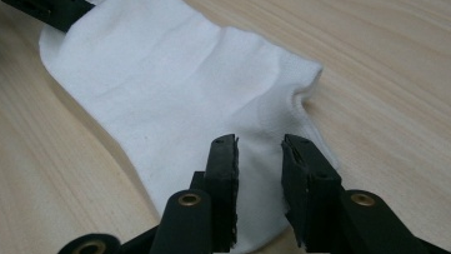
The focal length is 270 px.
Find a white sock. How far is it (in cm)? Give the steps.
Position in the image: (180, 80)
Endpoints: (129, 156), (272, 44)
Size in pixels = √((272 − 129)² + (156 − 44)²) = 182 px
True size ≈ 8.1 cm
Depth = focal length × true size ÷ size in pixels = 270 × 8.1 ÷ 182 = 12.0 cm
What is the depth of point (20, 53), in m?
0.17
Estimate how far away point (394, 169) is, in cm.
11.3
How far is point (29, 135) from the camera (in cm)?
14.0
